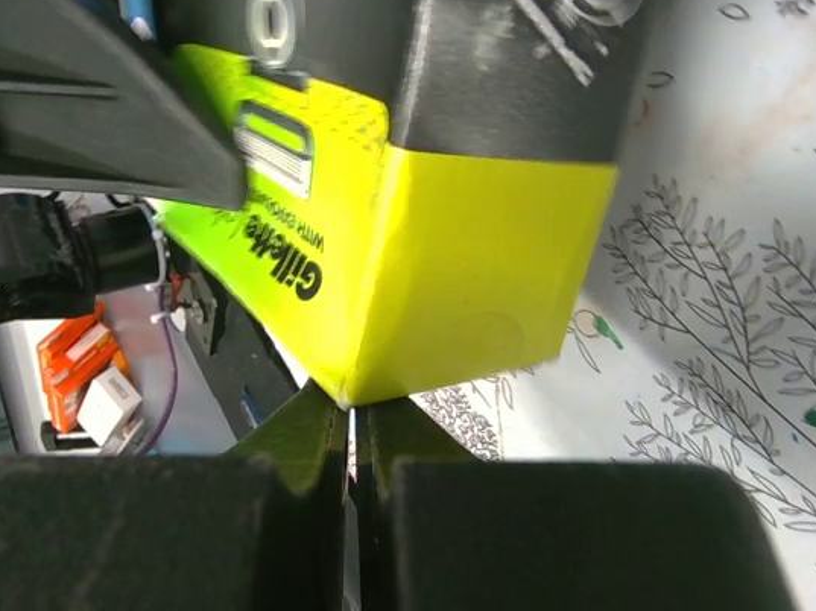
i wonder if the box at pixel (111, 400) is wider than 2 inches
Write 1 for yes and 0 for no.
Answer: 1
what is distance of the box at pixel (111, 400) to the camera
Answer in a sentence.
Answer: Relative to the camera, the box at pixel (111, 400) sits at a depth of 75.7 centimetres.
